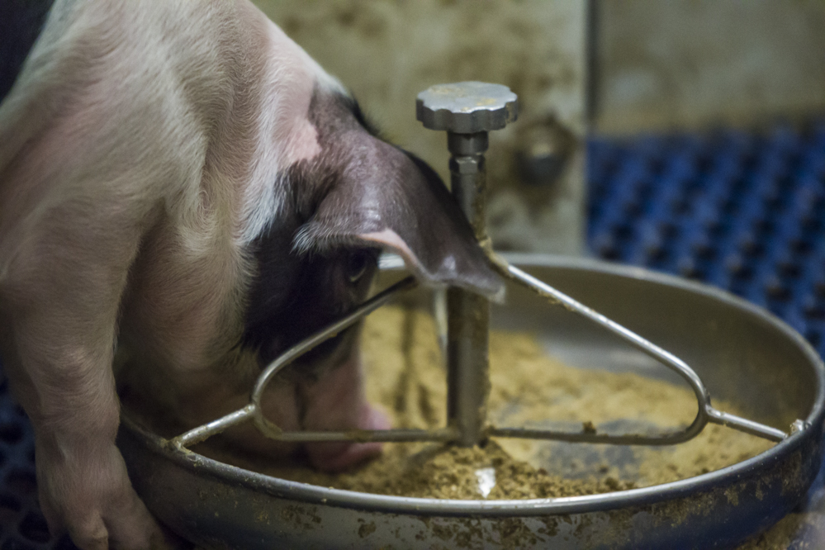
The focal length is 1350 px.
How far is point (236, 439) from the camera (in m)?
0.751
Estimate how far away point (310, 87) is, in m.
0.726
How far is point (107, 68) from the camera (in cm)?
63.2
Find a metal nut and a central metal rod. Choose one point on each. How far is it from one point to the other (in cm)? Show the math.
Metal nut: at (467, 107), depth ~ 69.7 cm
Central metal rod: at (470, 196), depth ~ 72.9 cm
Gap across the image ~ 4.4 cm
Depth gap = 72.9 - 69.7 = 3.2 cm
Straight-line distance = sqrt(gap across the image**2 + depth gap**2) = sqrt(4.4**2 + 3.2**2) = 5.4 cm
